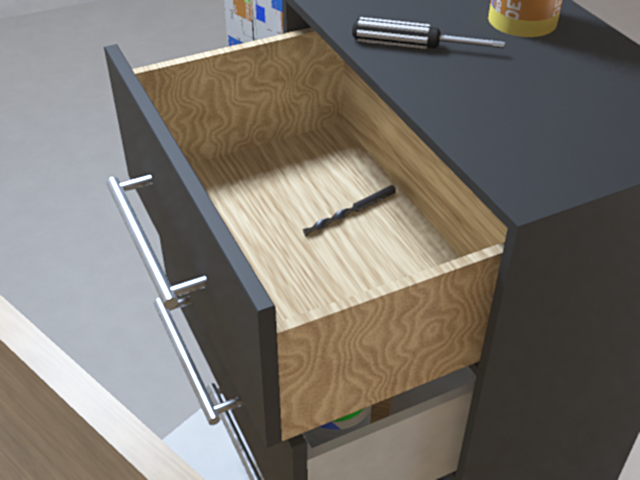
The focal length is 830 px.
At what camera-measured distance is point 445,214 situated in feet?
2.39

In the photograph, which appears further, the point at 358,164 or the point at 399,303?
the point at 358,164

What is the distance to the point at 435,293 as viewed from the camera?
1.843ft

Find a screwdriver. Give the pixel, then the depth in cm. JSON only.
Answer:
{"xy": [408, 34], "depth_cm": 68.2}

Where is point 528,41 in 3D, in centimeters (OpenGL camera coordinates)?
(17.6, 16.8, -70.2)

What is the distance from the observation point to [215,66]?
766 mm

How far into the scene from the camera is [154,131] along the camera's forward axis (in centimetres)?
62.3

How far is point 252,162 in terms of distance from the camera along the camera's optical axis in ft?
2.71

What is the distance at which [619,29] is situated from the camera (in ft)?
11.07

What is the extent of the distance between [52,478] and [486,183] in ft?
1.25

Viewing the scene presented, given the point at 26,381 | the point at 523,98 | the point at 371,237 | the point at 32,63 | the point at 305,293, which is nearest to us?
the point at 26,381

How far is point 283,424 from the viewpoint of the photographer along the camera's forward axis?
57.9 centimetres

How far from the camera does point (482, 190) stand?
555mm

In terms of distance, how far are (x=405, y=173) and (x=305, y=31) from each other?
0.17 meters

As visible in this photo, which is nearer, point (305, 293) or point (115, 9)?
point (305, 293)

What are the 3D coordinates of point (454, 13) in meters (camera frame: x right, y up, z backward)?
(0.120, 0.201, -0.738)

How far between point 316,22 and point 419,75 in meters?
0.12

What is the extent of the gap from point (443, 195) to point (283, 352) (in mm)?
259
